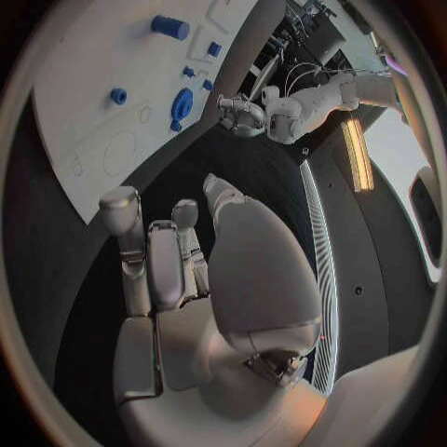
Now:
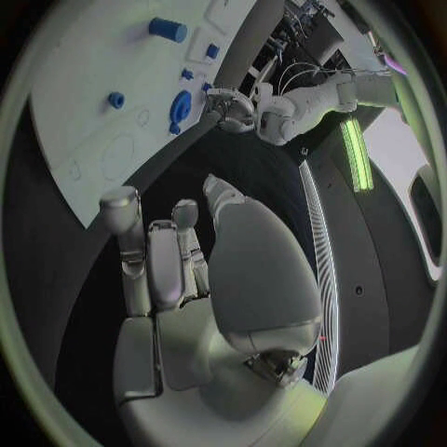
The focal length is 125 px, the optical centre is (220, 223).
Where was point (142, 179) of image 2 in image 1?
[143, 177]
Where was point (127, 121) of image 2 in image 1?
[128, 118]
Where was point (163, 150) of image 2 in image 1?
[164, 148]
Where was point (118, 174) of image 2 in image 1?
[119, 171]
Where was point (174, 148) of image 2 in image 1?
[175, 146]
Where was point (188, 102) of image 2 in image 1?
[189, 100]
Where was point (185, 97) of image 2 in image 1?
[186, 95]
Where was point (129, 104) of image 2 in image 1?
[131, 101]
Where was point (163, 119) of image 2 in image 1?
[164, 117]
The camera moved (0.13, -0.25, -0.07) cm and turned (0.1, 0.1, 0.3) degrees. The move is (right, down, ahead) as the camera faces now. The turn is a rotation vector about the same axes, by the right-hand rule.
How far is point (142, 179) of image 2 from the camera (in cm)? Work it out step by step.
In image 1: (143, 177)
Lens distortion: too large to triangulate
Depth by eye ≈ 26.4 cm
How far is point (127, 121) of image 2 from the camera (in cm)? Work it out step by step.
In image 1: (128, 118)
Lens distortion: too large to triangulate
Depth by eye ≈ 12.0 cm
